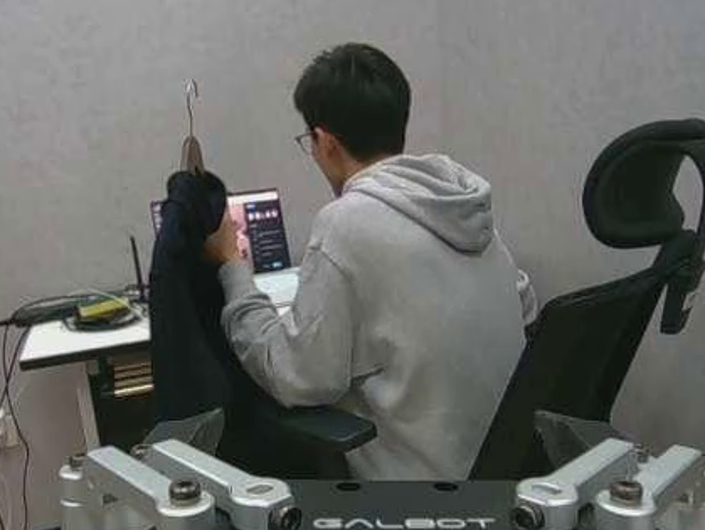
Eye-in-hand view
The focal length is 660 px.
which farther the spot at (106,344) vs the spot at (9,121): the spot at (9,121)
the spot at (222,170) distance from lens: 1909 mm
the spot at (502,298) depth from viewpoint: 1106 mm
